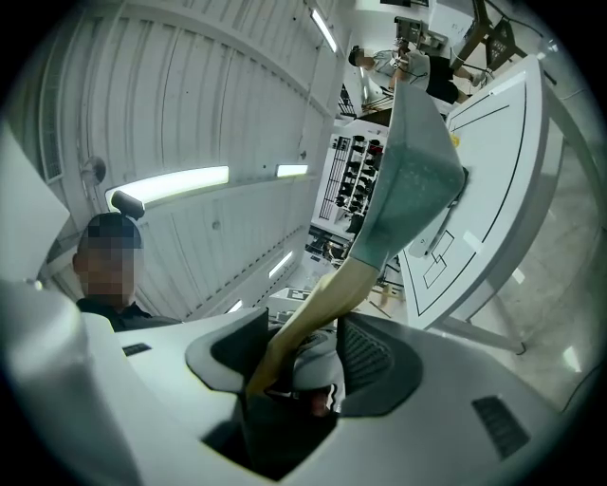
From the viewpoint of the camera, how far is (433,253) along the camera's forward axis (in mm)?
383

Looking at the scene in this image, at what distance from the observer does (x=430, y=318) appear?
27.6 centimetres

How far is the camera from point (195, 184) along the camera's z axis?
1184 millimetres

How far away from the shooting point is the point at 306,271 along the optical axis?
4709mm

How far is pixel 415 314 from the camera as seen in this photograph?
34.2 centimetres

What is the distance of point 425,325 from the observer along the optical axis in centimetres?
28.0

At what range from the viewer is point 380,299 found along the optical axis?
6.489 ft

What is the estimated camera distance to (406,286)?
0.479 metres
